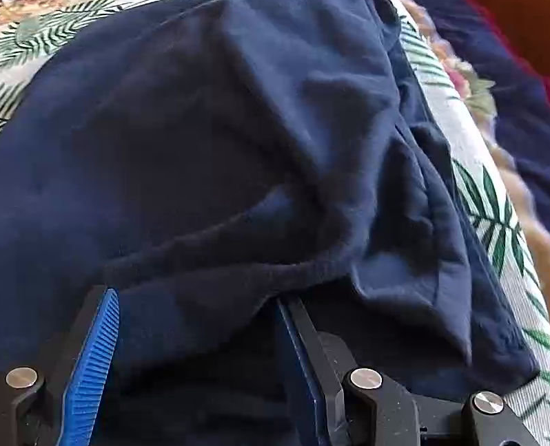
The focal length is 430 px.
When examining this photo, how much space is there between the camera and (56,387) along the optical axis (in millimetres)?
75

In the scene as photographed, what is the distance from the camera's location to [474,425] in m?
0.075

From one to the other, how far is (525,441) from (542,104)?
2.529 ft

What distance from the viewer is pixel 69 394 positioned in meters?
0.074

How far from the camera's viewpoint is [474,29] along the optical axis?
2.814 feet

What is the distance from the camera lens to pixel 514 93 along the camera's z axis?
683 millimetres

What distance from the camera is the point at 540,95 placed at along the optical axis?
2.199 feet

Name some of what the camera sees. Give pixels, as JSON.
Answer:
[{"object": "navy garment", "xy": [196, 147]}]

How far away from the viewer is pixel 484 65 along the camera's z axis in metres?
0.754

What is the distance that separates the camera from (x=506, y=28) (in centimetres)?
148.3

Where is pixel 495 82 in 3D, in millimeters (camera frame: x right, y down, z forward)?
(426, -250, 714)

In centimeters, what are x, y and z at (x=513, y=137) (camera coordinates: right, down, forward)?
(39.4, -12.7, 62.3)
